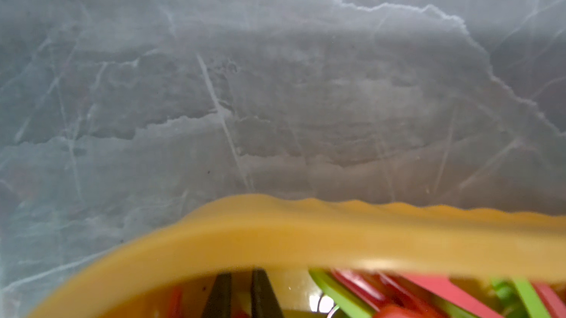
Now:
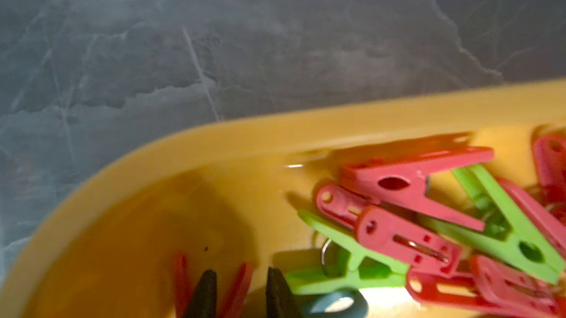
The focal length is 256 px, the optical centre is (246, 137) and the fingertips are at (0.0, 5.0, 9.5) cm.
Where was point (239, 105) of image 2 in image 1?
[257, 136]
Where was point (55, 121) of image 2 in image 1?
[61, 153]
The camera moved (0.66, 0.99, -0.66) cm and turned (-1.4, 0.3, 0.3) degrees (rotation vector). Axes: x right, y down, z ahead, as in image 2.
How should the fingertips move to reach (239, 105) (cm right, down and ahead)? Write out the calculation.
In image 1: (257, 136)
Lens distortion: small, but non-square pixels can throw off triangulation
Depth by eye ~ 10.5 cm
Right of the camera = (x - centre x) * depth / focal length = (239 - 246) * 10.5 / 256 = -0.3 cm
Down from the camera = (y - centre y) * depth / focal length = (105 - 137) * 10.5 / 256 = -1.3 cm
Offset = (right, down, depth) - fingertips = (-0.3, -1.3, 10.5) - (0.0, 5.0, 9.5) = (-0.3, -6.3, 1.0) cm
Is that point where the fingertips would close? no
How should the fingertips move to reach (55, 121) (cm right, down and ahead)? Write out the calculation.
In image 1: (61, 153)
Lens distortion: small
Without the rotation = (61, 153) rotated by (1.4, -0.3, -0.3) degrees = (59, 148)
Parallax in y = 148 - 121 = 27 px
Pixels from centre = 148 - 137 = 11 px
Depth = (focal length * move down - pixels from centre * move ahead) / parallax = (256 * 0.99 - 11 * (-0.66)) / 27 = (253.44 - (-7.26)) / 27 = 260.7 / 27 = 9.7 cm
Right of the camera = (x - centre x) * depth / focal length = (55 - 246) * 9.7 / 256 = -7.2 cm
Down from the camera = (y - centre y) * depth / focal length = (121 - 137) * 9.7 / 256 = -0.6 cm
Offset = (right, down, depth) - fingertips = (-7.2, -0.6, 9.7) - (0.0, 5.0, 9.5) = (-7.2, -5.6, 0.2) cm
Is that point where the fingertips would close? no
